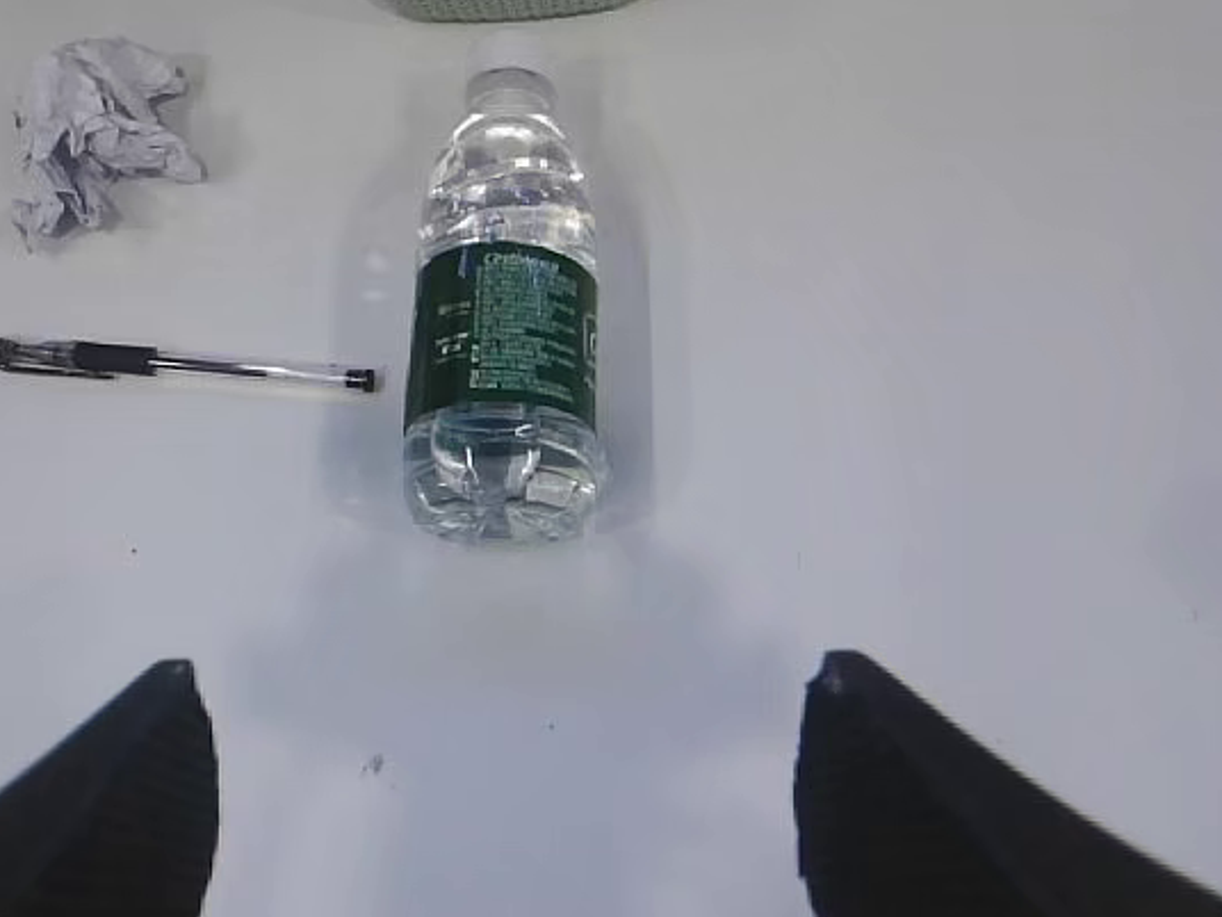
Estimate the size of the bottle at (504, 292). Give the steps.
True size ≈ 17.7 cm
Edges: (504, 33), (504, 541)
Apparent size = 541 - 33 = 508 px
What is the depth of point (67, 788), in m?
0.089
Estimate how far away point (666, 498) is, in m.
0.368
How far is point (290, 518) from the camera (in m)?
0.386
